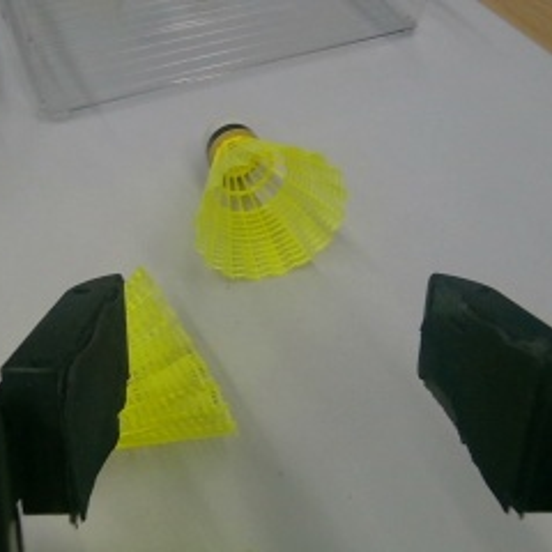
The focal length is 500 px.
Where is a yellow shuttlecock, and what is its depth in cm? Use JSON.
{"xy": [274, 201], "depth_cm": 23.5}
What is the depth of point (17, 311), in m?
0.210
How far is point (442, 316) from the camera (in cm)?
9.0
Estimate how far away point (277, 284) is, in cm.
22.7
